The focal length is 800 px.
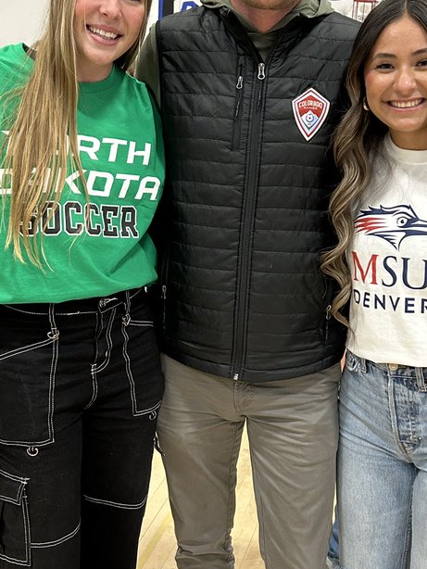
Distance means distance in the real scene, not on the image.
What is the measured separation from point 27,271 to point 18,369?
190mm

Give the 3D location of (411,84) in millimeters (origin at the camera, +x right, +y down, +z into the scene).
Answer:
(359, -362, 1437)

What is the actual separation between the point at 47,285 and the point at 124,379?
0.26 metres

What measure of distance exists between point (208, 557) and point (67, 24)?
1202mm

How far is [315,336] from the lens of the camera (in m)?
1.65

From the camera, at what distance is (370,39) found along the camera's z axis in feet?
4.91

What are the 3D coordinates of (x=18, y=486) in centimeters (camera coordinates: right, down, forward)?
(-37, 38, 154)

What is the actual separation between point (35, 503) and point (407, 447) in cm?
72

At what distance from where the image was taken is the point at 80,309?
1.54 m

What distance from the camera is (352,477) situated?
162 cm

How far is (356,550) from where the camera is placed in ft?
5.38

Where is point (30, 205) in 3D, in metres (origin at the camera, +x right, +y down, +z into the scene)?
(-0.34, -0.15, 1.47)

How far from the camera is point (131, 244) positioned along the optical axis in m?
1.58

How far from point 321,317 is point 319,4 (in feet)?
2.11

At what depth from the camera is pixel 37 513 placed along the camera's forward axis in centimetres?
155

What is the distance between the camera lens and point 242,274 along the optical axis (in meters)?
1.61

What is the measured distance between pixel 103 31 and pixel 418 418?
3.09 feet

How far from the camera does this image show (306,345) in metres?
1.64
